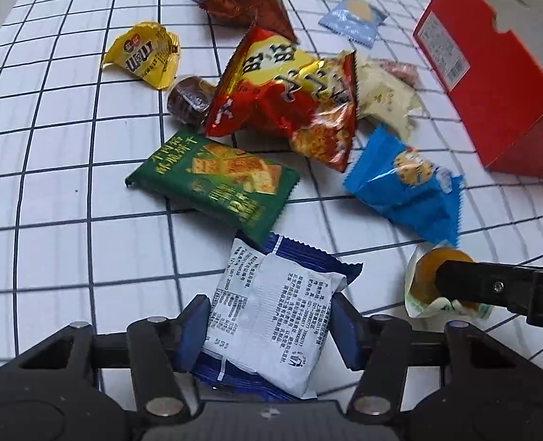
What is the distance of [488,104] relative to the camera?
282mm

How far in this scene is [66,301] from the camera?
165mm

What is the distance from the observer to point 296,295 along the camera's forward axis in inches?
5.82

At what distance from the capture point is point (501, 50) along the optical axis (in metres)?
0.25

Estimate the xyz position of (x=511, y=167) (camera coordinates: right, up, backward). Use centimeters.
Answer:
(24.2, 5.3, -29.7)

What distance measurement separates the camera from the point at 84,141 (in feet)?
0.69

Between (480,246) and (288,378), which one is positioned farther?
(480,246)

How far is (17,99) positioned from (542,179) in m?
0.53

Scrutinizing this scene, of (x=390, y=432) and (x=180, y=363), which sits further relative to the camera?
(x=180, y=363)

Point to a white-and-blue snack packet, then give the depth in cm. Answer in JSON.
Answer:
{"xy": [268, 309], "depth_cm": 14.5}

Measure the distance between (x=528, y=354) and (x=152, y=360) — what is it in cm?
28.6

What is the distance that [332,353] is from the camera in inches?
7.40

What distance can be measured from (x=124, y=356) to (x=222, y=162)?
138 millimetres

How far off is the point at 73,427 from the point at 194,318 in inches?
2.91

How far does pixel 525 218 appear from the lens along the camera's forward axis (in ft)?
0.93

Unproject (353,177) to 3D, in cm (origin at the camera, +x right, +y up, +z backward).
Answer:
(5.3, 2.8, -22.2)

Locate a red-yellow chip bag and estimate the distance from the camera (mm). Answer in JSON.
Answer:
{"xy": [287, 101], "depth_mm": 201}

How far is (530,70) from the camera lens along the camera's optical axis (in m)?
0.23

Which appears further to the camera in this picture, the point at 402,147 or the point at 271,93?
the point at 402,147
